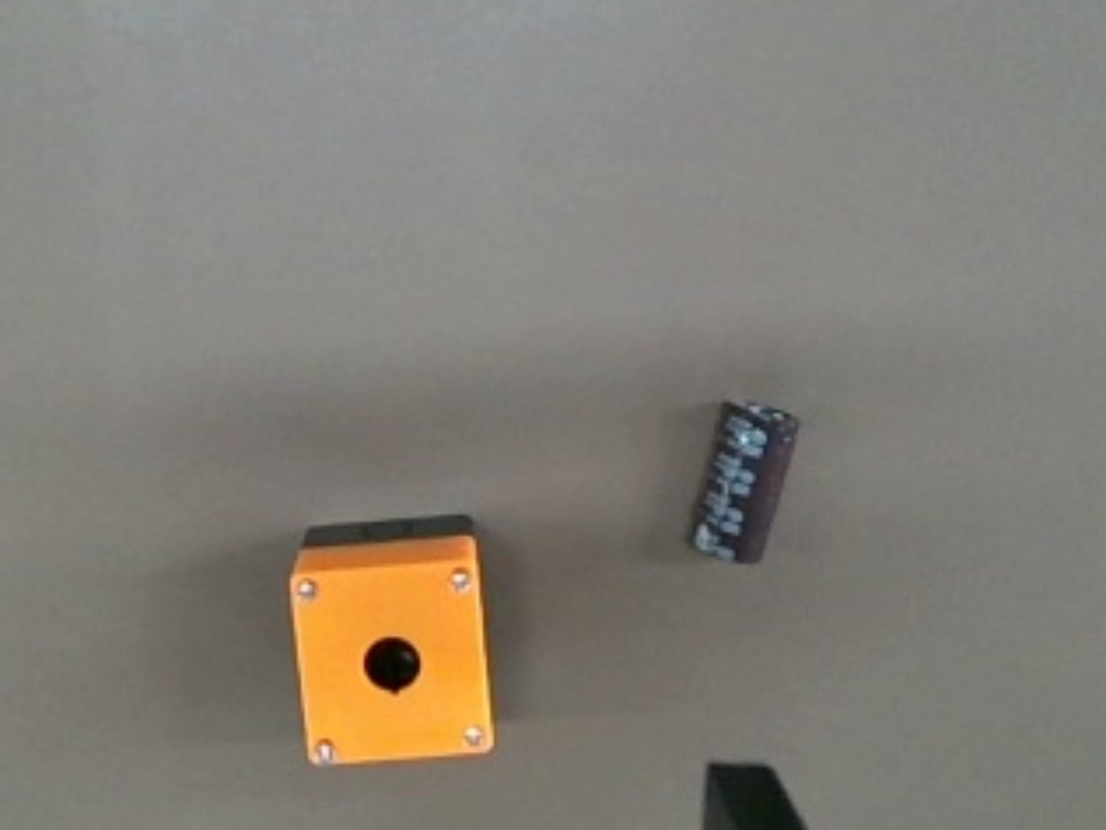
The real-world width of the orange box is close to 2.8 inches.
